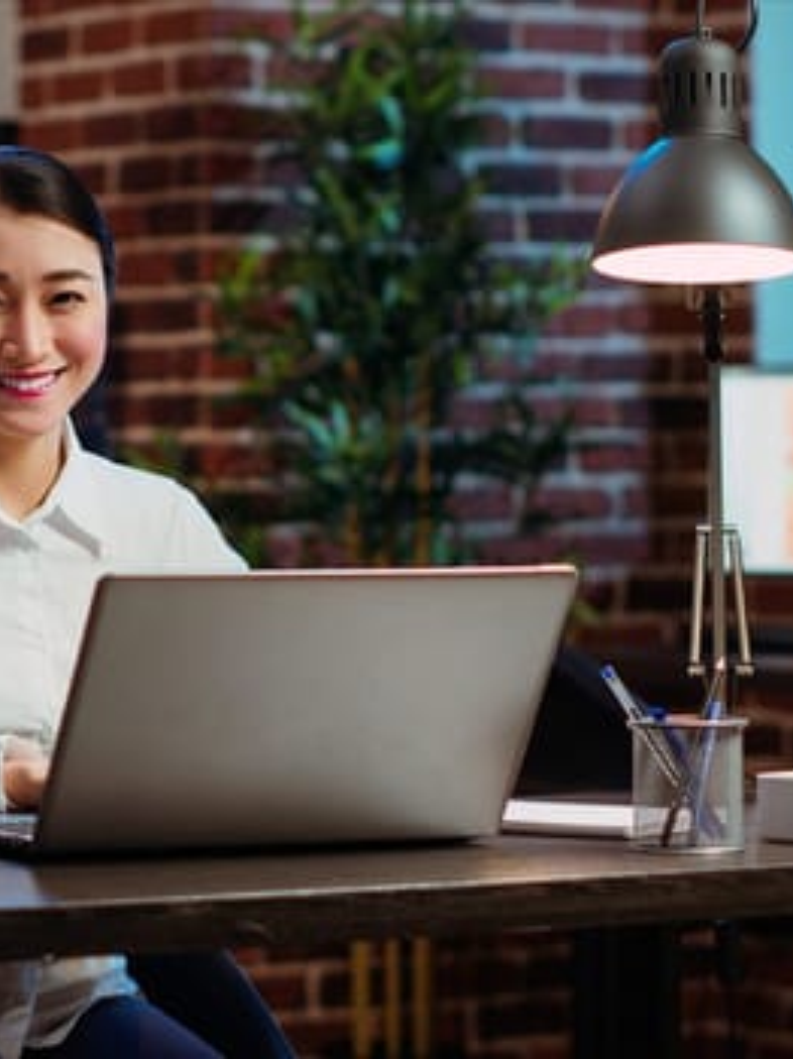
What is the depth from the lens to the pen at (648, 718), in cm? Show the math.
Opposite edges: (603, 665), (687, 783)
Actual span across the line of sight: about 10.5 cm
Apparent span = sqrt((687 - 603)^2 + (783 - 665)^2) = 145 px
Focal length: about 3240 px
Depth = focal length * actual span / apparent span = 3240 * 10.5 / 145 = 234.6 cm
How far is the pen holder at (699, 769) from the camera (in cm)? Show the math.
Opposite edges: (687, 714), (687, 852)
Actual span across the line of sight: about 9.9 cm
Apparent span = 852 - 714 = 138 px
Depth = focal length * actual span / apparent span = 3240 * 9.9 / 138 = 232.4 cm
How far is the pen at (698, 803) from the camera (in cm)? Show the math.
Opposite edges: (710, 694), (706, 834)
Actual span across the line of sight: about 10.0 cm
Apparent span = sqrt((710 - 706)^2 + (834 - 694)^2) = 140 px
Depth = focal length * actual span / apparent span = 3240 * 10.0 / 140 = 231.4 cm
